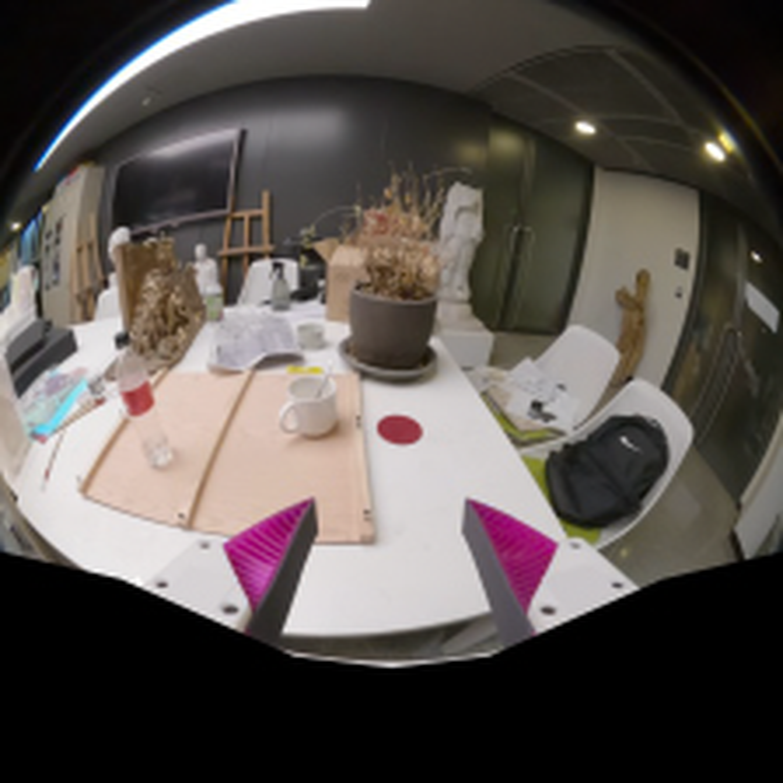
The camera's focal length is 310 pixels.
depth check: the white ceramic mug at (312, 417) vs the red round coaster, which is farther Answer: red round coaster
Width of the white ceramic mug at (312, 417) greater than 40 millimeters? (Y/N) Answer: Y
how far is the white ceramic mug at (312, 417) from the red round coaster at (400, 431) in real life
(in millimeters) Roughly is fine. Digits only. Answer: 176
